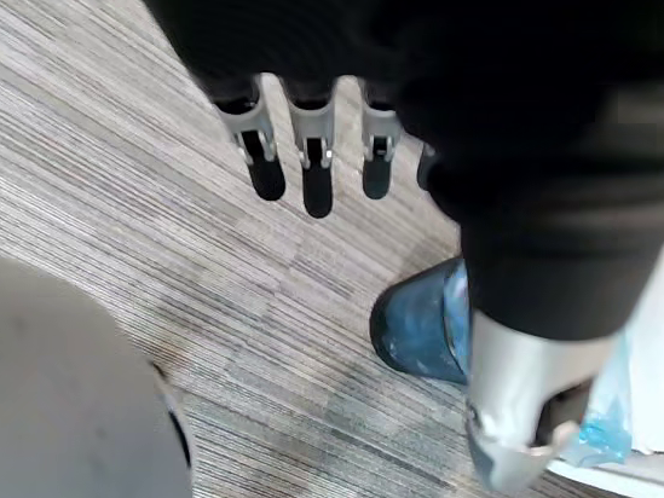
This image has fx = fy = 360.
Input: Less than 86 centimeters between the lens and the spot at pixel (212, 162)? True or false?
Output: true
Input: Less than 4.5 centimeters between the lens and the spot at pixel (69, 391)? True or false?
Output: false
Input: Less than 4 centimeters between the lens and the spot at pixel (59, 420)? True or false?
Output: false
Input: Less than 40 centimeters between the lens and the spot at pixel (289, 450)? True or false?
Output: false
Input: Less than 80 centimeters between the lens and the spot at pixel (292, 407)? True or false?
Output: true
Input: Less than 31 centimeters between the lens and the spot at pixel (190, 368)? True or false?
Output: false
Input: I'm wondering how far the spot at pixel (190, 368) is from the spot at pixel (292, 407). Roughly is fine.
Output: about 16 centimeters
